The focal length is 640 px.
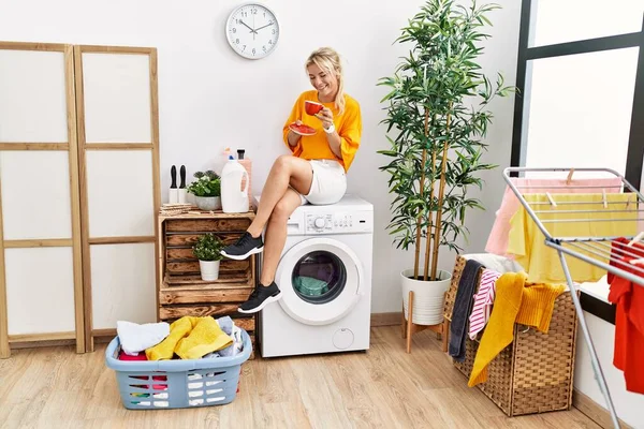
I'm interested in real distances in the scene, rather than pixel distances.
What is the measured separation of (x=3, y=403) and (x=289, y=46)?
89.7 inches

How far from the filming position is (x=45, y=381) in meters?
3.07

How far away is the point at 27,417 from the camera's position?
2707 mm

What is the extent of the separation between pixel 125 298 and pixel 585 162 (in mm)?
2489

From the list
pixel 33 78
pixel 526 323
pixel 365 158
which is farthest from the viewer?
pixel 365 158

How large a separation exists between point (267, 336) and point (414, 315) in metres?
0.82

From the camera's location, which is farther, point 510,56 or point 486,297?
point 510,56

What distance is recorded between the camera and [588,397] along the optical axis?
2.80 m

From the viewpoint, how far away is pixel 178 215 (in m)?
3.27

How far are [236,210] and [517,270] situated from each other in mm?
1446

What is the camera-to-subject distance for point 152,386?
278 cm

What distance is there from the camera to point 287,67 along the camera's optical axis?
3576 mm

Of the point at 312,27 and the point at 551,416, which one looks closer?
the point at 551,416

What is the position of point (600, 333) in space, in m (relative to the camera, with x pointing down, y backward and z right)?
(0.51, -2.73, 1.19)

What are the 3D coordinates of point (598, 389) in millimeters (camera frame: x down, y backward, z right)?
(749, -2727, 1179)

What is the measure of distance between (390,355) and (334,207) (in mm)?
875

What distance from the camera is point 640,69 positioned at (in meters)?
2.67

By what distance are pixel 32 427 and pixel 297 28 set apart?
7.80 ft

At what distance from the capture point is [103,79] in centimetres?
326

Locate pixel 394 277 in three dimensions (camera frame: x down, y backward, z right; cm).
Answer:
(39, -394, 45)

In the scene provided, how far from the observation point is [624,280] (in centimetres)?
175

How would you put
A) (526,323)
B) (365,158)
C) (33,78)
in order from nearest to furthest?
(526,323), (33,78), (365,158)

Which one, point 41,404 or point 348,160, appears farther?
point 348,160
